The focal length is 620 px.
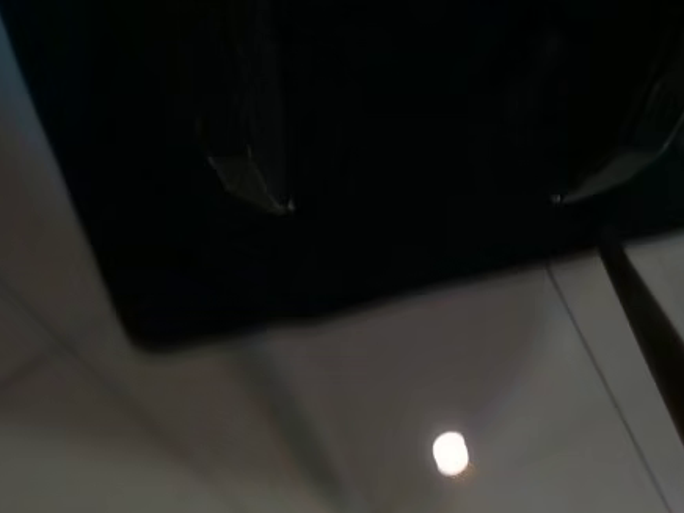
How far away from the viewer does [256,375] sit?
85.2 centimetres

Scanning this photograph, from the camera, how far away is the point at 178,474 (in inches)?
34.95

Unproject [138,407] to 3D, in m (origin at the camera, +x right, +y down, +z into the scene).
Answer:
(-0.279, 0.208, 0.854)

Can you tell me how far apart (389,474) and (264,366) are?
267 mm

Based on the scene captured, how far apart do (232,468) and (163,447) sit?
102 millimetres

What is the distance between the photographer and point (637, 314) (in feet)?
2.235

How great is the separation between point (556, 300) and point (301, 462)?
43.8 cm

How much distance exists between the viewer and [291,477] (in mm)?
907

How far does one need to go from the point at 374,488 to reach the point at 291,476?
13.1 centimetres

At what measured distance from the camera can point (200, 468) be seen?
0.888 m

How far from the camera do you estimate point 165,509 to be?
35.52 inches

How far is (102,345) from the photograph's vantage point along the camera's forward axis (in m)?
0.825

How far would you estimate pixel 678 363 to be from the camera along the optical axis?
1.938 feet

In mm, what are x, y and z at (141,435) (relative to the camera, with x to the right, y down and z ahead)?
(-279, 251, 866)

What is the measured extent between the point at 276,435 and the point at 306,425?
1.74 inches

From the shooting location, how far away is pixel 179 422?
86.4cm

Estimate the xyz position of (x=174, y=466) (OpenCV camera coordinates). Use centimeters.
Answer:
(-23.9, 30.1, 88.3)
